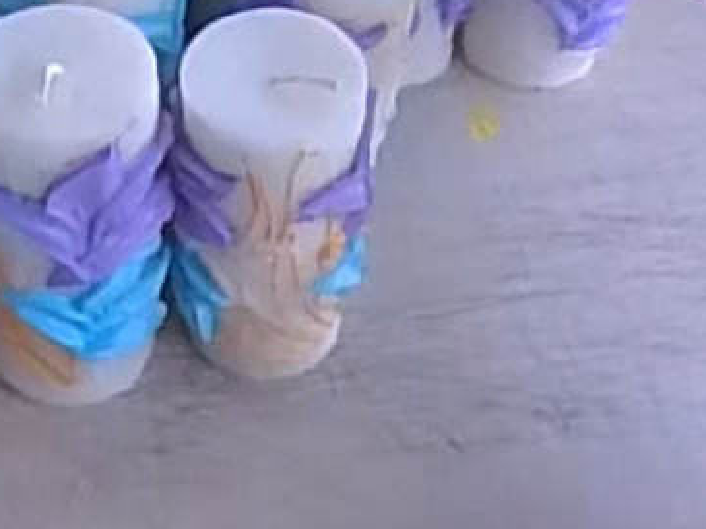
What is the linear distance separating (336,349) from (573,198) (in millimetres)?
103

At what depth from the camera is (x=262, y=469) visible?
1.354 ft

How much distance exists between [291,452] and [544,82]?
17.9 cm

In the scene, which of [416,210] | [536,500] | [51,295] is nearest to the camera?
[51,295]

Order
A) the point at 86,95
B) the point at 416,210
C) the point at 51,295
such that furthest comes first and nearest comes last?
the point at 416,210, the point at 51,295, the point at 86,95

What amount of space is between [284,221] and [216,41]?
4.8 centimetres

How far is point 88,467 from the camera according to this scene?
1.327ft

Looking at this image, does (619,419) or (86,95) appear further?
(619,419)

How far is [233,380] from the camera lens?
1.399 ft

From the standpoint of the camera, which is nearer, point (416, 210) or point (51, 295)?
point (51, 295)

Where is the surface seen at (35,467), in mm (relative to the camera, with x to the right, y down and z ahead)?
(-87, 56, 402)

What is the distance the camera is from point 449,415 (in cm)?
43.0

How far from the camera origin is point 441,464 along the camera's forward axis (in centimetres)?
42.0

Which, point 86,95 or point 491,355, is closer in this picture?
point 86,95

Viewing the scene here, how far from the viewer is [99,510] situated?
1.306 feet

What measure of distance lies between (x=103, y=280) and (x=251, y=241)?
40mm

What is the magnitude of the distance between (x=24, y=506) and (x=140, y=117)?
0.119 metres

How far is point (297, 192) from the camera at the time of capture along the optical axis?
14.22 inches

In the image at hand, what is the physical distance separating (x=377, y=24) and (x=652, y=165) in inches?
5.89

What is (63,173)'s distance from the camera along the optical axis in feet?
1.111

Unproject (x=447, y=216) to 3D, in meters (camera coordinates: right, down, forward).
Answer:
(0.030, -0.016, 0.474)

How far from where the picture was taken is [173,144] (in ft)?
1.186

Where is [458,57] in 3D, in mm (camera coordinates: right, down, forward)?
(38, -76, 532)
